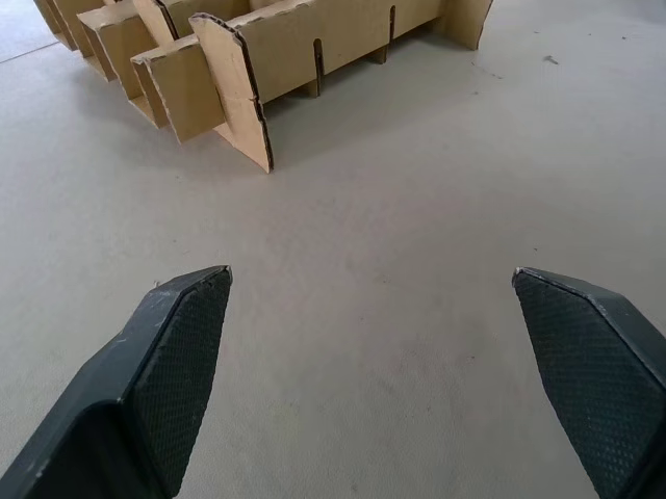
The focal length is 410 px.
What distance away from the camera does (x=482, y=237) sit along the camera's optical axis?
5.20 inches

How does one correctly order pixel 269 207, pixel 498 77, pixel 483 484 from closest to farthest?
1. pixel 483 484
2. pixel 269 207
3. pixel 498 77

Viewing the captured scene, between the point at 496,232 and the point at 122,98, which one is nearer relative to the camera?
the point at 496,232

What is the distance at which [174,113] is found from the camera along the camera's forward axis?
152 millimetres

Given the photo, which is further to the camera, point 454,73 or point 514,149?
point 454,73

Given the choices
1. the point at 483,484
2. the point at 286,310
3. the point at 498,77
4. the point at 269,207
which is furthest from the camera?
the point at 498,77

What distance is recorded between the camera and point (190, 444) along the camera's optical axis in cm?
7.7

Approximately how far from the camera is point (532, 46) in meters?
0.210

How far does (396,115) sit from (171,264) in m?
0.111

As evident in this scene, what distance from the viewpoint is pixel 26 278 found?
0.416 ft

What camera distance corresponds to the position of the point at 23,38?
23.4 centimetres

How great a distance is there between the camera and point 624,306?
0.071 m

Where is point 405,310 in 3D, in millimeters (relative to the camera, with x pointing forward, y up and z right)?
(117, -17, 20)

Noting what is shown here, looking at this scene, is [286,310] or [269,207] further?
[269,207]

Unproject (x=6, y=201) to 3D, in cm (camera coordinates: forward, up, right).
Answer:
(14.9, 1.9, -12.1)

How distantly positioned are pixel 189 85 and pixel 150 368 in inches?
4.80

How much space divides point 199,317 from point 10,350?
0.071 meters

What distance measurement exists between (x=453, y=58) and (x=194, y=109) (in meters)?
0.131

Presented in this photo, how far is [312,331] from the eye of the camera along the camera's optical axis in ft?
0.373

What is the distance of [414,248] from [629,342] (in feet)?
0.237

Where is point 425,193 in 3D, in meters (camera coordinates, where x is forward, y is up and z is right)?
(0.146, 0.021, 0.032)

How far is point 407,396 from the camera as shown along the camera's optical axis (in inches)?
3.99

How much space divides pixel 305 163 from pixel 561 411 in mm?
117
